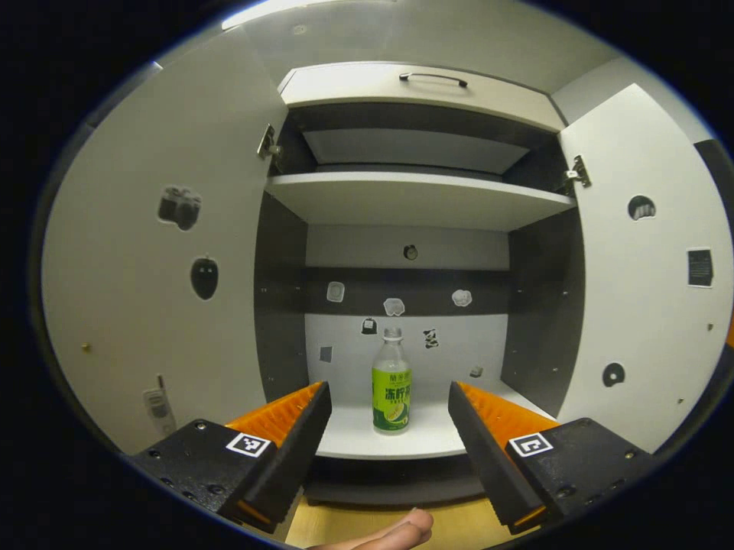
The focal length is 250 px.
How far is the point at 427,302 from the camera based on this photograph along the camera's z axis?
516mm

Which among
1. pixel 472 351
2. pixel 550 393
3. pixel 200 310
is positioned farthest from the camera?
pixel 472 351

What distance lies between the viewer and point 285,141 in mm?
312

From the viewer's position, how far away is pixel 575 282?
275 millimetres

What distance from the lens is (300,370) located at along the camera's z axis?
473 mm

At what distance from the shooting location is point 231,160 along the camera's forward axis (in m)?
0.191

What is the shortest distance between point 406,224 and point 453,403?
0.441 m

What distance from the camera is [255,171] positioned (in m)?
0.245

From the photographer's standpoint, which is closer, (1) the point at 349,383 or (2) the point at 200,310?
(2) the point at 200,310

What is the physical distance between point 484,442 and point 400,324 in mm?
448

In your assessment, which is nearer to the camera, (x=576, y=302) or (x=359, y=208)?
(x=576, y=302)

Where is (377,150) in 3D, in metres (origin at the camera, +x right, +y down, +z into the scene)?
(0.016, -0.307, 0.466)

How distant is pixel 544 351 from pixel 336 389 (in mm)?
462

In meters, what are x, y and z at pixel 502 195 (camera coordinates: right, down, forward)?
(0.195, -0.135, 0.300)

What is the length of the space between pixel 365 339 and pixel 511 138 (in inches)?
21.95

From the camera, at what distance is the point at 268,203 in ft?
1.064

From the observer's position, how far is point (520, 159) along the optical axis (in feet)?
1.352
